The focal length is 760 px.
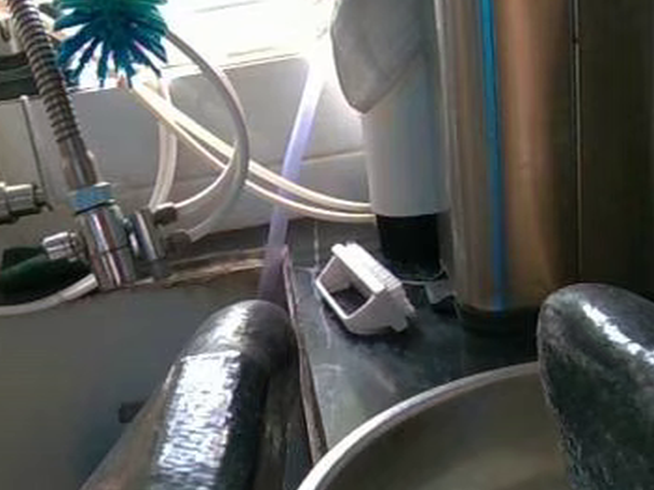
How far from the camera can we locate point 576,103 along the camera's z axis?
0.324 metres

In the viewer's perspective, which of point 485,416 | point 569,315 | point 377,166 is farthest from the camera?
point 377,166

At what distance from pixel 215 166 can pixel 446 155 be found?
175 mm

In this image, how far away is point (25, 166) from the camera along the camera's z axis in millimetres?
529

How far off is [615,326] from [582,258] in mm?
271

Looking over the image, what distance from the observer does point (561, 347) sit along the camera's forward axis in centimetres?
8.9

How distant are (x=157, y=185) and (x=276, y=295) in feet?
0.396

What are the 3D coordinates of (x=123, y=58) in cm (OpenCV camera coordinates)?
(-10.0, -9.1, 36.9)

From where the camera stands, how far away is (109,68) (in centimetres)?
37.6

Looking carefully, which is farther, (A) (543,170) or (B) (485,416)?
(A) (543,170)

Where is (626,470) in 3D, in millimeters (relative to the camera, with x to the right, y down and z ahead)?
(28, 21, 70)

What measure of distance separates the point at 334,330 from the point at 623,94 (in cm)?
17.0

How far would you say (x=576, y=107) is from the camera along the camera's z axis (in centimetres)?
32.4

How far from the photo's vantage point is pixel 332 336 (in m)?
0.372

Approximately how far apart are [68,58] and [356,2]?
0.149 m

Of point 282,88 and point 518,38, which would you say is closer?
point 518,38

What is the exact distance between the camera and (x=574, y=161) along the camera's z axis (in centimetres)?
32.9

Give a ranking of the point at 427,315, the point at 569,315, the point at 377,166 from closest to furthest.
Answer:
the point at 569,315 → the point at 427,315 → the point at 377,166

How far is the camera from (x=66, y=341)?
1.735 feet

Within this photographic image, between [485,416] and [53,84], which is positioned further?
[53,84]

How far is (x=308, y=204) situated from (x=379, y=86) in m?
0.118

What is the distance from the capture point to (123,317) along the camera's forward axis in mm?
529

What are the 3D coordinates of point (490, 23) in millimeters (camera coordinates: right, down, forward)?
(68, -92, 323)
